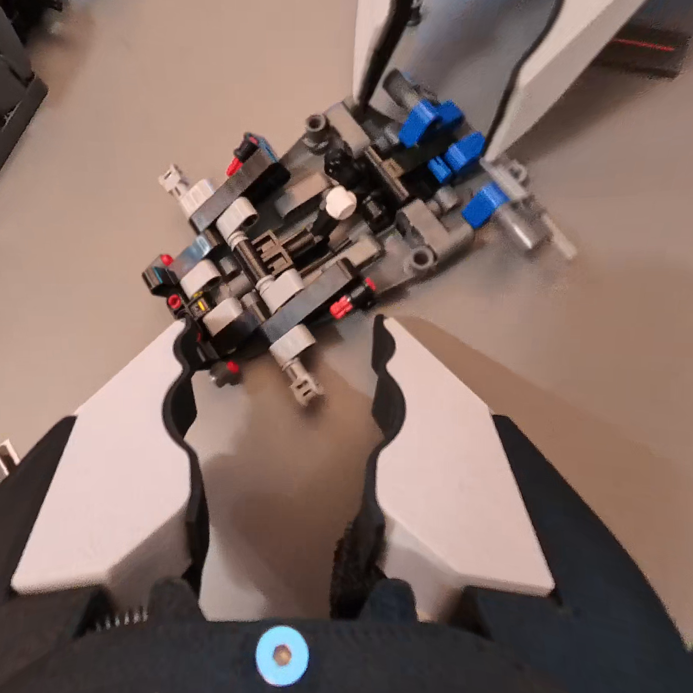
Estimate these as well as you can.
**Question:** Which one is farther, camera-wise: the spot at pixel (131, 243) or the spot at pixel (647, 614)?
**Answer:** The spot at pixel (131, 243), by depth.

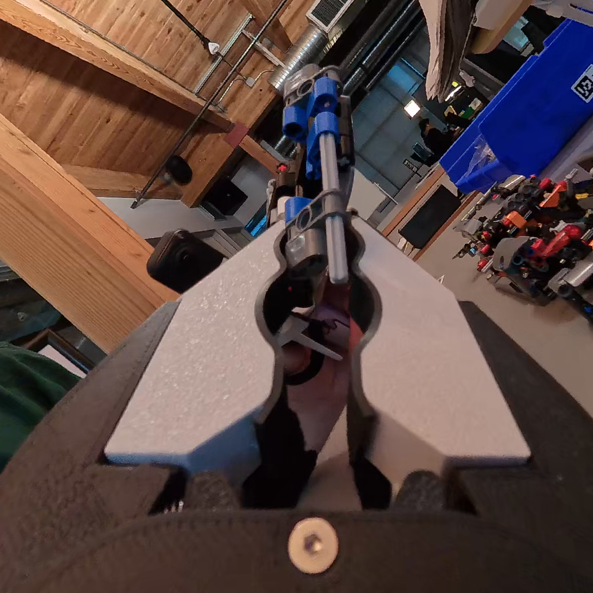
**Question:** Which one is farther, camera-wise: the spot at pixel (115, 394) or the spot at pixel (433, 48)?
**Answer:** The spot at pixel (433, 48), by depth.

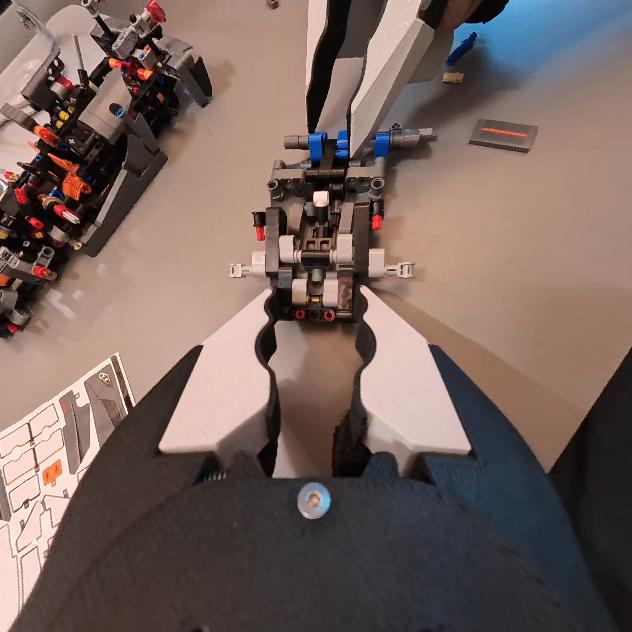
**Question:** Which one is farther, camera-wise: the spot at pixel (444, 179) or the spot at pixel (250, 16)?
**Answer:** The spot at pixel (250, 16), by depth.

